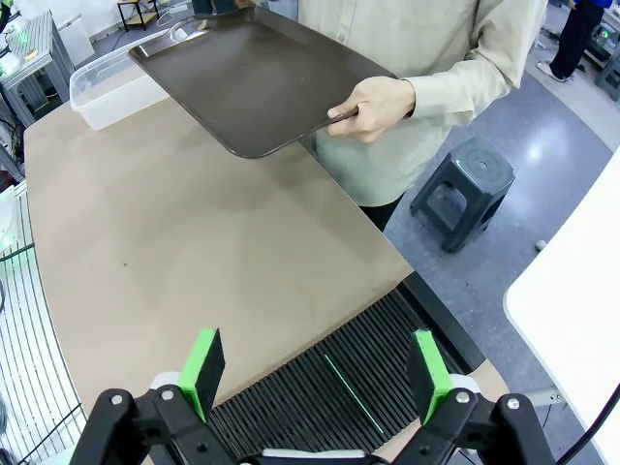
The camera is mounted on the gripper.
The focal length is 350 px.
1. Please report the distance between the lens and the spot at pixel (x=524, y=413). Report lengths in inches. No need to be exact.
About 3 in.
2. Please report the distance between the lens and the spot at pixel (x=42, y=160). Report lengths in inches. No need to be exact.
About 27 in.
3. Please report the distance between the lens and the spot at pixel (x=86, y=77). Report lengths in inches. No need to be exact.
About 28 in.
4. Please report the distance between the lens and the spot at pixel (x=532, y=212). Report lengths in inches. No need to be exact.
About 65 in.
5. Please report the distance between the lens and the spot at pixel (x=107, y=15). Report lengths in inches. No need to be exact.
About 90 in.
